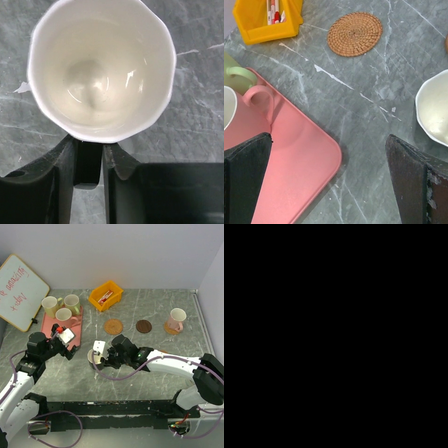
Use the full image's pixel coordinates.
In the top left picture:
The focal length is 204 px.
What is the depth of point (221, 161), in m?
0.252
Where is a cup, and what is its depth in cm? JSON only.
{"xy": [101, 70], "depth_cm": 15.1}
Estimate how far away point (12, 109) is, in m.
0.211
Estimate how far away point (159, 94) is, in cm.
12.1
